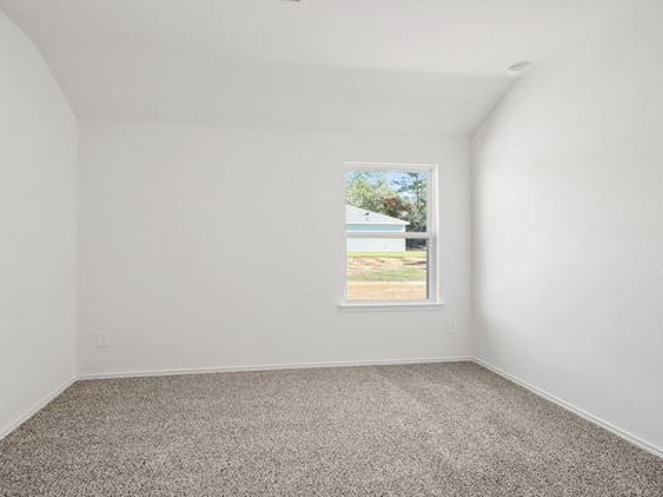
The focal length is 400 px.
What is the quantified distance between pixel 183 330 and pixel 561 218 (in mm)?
3019

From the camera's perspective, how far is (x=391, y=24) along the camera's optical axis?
2492 mm

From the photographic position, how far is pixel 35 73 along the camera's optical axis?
2562 mm

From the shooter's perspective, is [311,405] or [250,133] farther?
[250,133]

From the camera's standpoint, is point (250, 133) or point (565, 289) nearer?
point (565, 289)

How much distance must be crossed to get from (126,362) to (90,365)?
28 cm

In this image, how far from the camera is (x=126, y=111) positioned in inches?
125

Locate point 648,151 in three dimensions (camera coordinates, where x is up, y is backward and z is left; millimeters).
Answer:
(517, -2207, -1676)

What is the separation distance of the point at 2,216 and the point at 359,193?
2708mm

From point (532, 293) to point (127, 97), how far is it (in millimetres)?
3439

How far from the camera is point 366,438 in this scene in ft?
7.35

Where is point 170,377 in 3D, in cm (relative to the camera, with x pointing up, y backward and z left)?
(-107, -326, 134)

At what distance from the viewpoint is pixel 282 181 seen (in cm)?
355

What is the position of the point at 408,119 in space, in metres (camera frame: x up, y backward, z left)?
(1.15, -3.60, -0.67)

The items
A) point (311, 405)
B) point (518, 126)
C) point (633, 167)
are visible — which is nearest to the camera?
point (633, 167)

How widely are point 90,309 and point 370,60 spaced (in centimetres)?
295

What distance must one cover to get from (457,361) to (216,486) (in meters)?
2.68

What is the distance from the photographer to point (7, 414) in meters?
2.21

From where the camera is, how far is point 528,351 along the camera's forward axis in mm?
3117

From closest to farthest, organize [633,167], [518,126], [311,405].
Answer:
[633,167]
[311,405]
[518,126]

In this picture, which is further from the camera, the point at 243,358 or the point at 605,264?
the point at 243,358

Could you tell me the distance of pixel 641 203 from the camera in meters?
2.24

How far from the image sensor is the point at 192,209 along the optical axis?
133 inches
